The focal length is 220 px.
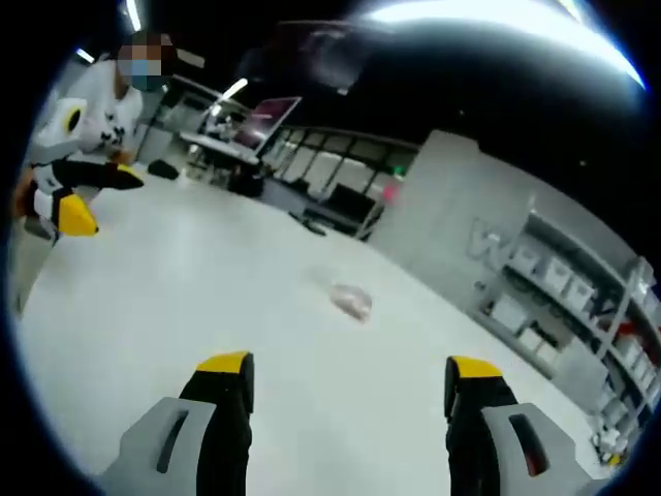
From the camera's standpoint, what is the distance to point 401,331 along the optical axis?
37.4cm

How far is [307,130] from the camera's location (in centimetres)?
494.0

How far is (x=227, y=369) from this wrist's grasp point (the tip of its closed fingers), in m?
0.080

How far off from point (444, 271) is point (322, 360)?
263.8cm

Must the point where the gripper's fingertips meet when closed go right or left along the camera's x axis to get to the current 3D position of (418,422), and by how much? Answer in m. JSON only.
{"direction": "right", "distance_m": 0.065}

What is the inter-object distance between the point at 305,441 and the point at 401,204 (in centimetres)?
299.7

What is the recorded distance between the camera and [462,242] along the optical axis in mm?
2453

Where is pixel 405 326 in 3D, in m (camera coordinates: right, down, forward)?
(0.121, 0.136, 0.406)

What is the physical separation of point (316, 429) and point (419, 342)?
291 mm

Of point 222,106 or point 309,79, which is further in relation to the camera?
point 222,106

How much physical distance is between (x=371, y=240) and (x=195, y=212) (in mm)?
2768

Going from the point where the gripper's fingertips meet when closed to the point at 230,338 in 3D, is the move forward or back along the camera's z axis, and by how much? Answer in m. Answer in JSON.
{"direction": "forward", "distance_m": 0.034}

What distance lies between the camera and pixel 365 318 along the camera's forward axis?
332 millimetres

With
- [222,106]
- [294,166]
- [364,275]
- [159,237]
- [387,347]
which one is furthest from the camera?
[294,166]

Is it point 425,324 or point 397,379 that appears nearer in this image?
point 397,379

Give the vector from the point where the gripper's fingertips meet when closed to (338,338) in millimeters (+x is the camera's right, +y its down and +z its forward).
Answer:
(-18, 44, 127)

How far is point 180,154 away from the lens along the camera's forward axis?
117.82 inches

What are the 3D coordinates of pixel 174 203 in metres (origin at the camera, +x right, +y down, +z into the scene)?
(-0.325, -0.103, 0.316)

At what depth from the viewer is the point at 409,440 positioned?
0.458ft

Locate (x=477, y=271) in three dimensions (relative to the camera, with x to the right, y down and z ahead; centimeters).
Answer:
(161.9, 17.3, 230.8)

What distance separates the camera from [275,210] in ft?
2.513

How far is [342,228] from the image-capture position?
280.0cm

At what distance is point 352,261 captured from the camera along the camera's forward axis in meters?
0.670

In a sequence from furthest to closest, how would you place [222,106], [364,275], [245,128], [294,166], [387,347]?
[294,166]
[222,106]
[245,128]
[364,275]
[387,347]

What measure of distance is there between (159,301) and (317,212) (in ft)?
7.634

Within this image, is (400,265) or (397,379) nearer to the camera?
(397,379)

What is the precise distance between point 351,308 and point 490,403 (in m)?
0.281
